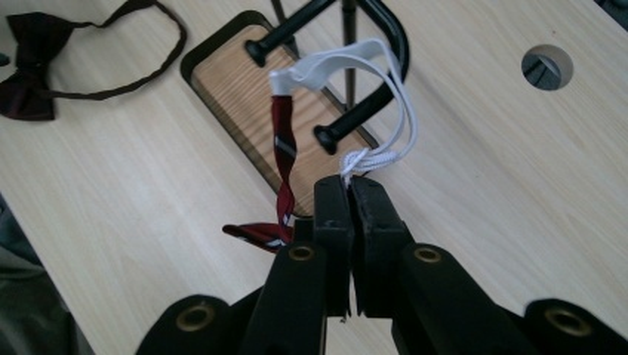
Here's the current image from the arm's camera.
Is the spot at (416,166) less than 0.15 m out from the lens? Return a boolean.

False

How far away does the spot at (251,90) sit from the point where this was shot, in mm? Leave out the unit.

322

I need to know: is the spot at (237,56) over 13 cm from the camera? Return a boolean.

True

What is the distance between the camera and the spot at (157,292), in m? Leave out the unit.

0.306

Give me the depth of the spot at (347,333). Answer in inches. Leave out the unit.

11.5

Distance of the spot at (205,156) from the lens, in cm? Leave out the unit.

32.3

